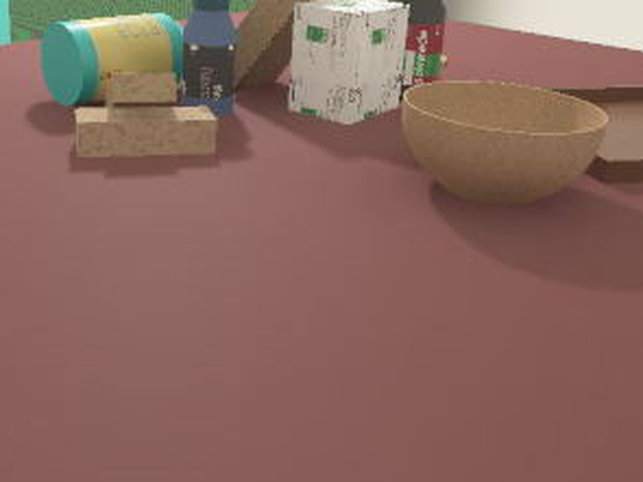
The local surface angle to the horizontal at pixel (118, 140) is 90°.
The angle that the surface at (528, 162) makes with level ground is 76°.
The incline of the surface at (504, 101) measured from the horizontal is 82°.
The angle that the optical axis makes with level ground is 24°.
